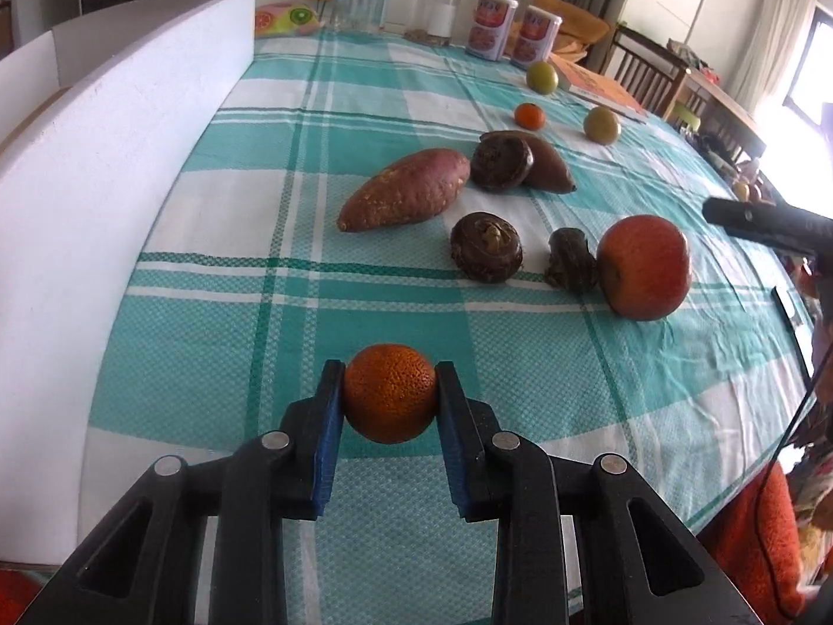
1. Camera distance of the red apple seen at column 641, row 253? Give it in inches.
~6.7 inches.
2. What gripper opening do I need for the sweet potato seen at column 415, row 187? Give it in inches.
~1.4 inches.
3. Which object lies further away from the lens, the sweet potato seen at column 415, row 187 or the small orange seen at column 389, row 386?
The sweet potato.
